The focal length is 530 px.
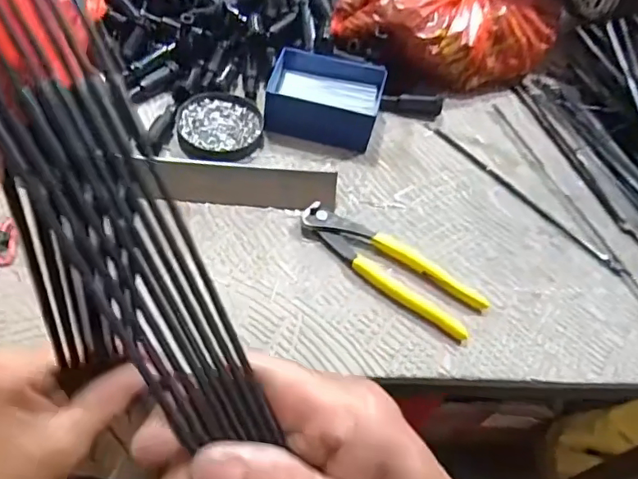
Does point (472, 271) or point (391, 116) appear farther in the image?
point (391, 116)

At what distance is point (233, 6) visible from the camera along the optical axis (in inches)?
24.25

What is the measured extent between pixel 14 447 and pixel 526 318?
1.284 feet

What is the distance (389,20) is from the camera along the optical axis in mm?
566

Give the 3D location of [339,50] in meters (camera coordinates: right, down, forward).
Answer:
(0.020, -0.203, 0.599)

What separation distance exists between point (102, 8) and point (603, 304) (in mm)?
511

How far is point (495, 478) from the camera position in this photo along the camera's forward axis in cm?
105.6

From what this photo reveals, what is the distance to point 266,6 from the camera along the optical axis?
2.042 ft

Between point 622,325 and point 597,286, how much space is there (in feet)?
0.126

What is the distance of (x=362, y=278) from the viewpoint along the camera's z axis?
45.3 cm

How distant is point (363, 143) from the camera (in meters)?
0.549

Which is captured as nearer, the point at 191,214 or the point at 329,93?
the point at 191,214

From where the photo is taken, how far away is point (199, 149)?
52.1cm

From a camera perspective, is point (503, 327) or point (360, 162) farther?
point (360, 162)

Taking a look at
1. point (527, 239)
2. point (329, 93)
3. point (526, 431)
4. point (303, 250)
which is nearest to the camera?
point (303, 250)

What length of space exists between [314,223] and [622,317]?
0.883 feet

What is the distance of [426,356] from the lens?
419 mm

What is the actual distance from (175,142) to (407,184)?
9.07 inches

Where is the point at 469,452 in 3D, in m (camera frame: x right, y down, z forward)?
(0.297, 0.427, 1.079)

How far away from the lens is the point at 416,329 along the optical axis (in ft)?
1.425

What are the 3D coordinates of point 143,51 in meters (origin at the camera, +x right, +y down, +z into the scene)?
(-0.193, -0.204, 0.577)

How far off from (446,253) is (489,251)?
0.136 ft

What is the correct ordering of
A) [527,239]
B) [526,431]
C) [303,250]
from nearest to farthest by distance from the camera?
1. [303,250]
2. [527,239]
3. [526,431]
